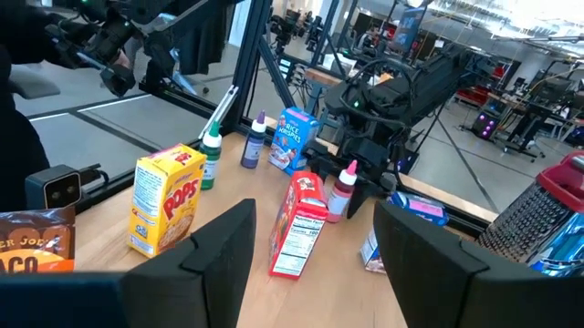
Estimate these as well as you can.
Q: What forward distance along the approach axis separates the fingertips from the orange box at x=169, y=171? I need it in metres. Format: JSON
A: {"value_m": 0.186}
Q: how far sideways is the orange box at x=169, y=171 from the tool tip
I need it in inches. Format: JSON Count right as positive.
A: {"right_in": -5.4}
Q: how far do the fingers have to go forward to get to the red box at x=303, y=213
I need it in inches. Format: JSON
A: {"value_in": 7.8}
